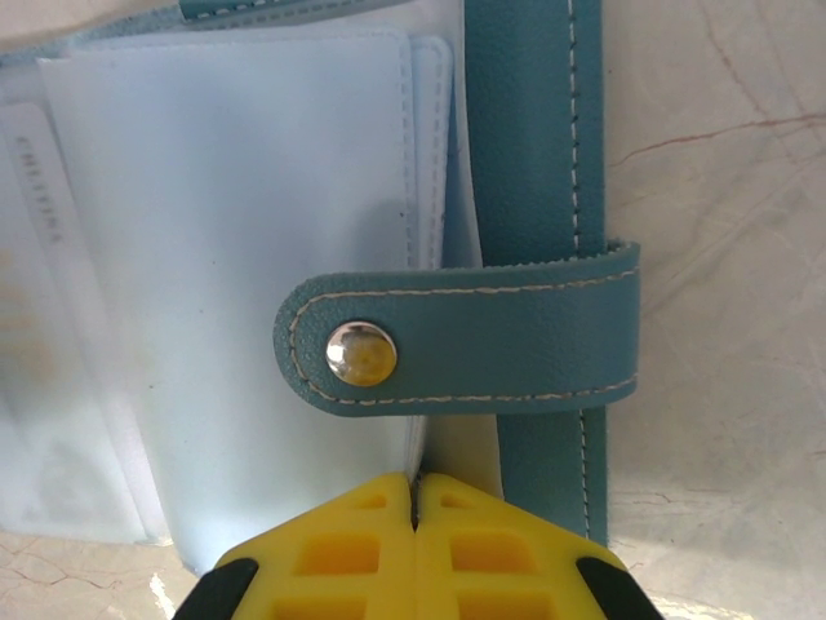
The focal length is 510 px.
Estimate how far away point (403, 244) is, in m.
0.073
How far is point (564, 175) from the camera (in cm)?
6.9
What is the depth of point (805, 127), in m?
0.064
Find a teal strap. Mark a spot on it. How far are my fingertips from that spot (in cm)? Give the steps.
Where the fingertips would meet: at (415, 503), depth ~ 9.3 cm
Teal strap: at (532, 339), depth ~ 6.5 cm
Forward = object depth - fingertip depth = 6.5 - 9.3 = -2.8 cm
Right of the fingertips ~ 1.5 cm
Down from the fingertips ~ -3.2 cm
Total distance = sqrt(forward**2 + right**2 + down**2) = sqrt((-2.8)**2 + 1.5**2 + (-3.2)**2) = 4.5 cm
